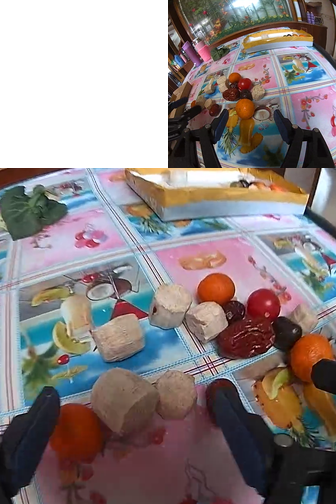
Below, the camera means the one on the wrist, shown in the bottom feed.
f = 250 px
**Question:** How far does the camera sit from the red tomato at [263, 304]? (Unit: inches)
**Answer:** 7.2 in

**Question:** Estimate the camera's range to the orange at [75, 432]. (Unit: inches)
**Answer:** 4.6 in

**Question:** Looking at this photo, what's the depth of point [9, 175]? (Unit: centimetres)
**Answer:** 78.2 cm

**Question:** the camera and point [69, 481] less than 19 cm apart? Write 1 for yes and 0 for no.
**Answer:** 1

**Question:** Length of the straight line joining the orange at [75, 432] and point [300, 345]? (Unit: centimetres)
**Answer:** 15.8 cm

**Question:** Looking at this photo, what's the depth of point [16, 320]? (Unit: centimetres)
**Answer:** 18.8 cm

